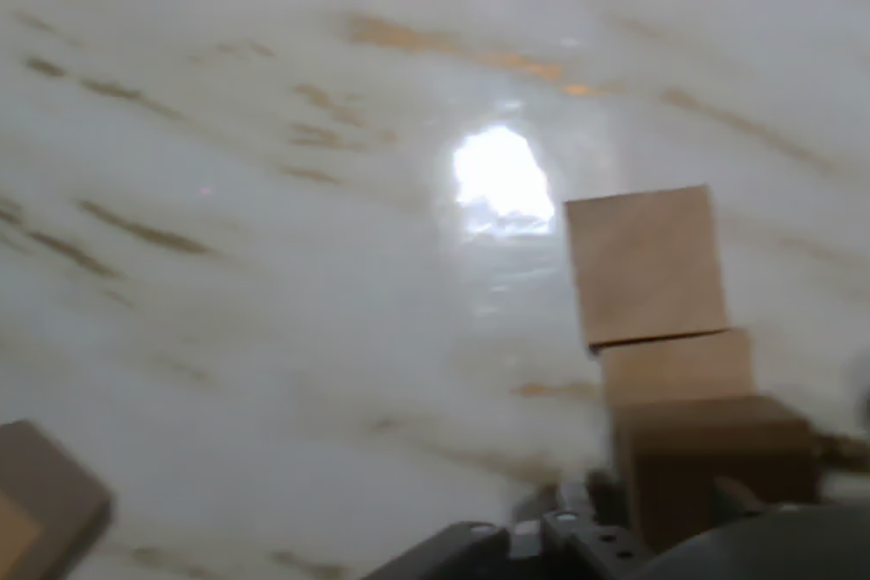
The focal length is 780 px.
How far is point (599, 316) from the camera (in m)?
0.311
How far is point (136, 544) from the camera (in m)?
0.393
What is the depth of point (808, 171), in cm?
36.3
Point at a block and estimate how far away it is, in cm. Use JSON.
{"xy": [641, 237], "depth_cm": 31.0}
